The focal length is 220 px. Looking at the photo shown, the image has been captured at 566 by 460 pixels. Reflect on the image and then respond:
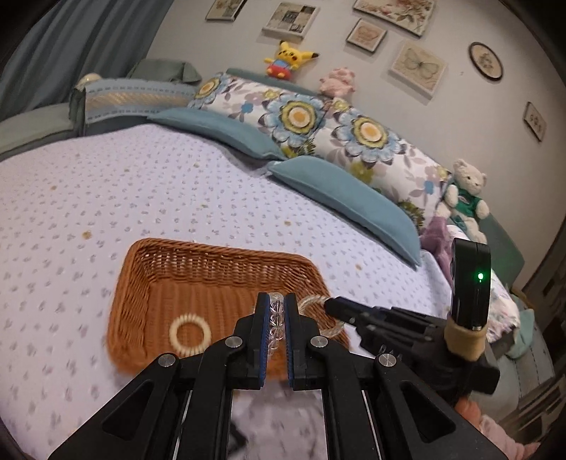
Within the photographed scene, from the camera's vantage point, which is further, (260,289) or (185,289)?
(260,289)

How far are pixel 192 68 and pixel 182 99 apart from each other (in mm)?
568

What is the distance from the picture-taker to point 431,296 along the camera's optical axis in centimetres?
55.7

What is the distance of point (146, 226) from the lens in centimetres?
35.7

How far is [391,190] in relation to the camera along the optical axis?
79.3cm

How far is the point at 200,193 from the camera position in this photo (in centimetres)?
53.8

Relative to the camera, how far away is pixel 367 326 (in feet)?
0.504

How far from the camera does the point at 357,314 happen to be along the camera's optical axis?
0.597ft

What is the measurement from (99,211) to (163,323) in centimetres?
28.1

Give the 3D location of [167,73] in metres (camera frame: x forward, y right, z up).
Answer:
(1.106, -0.837, 1.272)

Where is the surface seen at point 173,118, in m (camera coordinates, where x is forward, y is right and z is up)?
(0.757, -0.459, 0.541)

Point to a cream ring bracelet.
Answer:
(190,333)

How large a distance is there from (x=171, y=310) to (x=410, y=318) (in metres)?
0.282

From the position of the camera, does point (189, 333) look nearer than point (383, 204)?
Yes

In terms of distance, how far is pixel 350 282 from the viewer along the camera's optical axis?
1.649 ft

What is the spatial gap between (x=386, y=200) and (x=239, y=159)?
0.564 metres

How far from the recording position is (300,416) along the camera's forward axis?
211mm

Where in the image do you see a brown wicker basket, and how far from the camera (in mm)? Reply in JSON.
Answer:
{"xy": [170, 269], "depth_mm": 289}

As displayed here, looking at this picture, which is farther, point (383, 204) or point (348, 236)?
point (383, 204)

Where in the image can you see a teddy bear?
(465,195)

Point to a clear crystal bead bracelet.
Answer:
(276, 318)
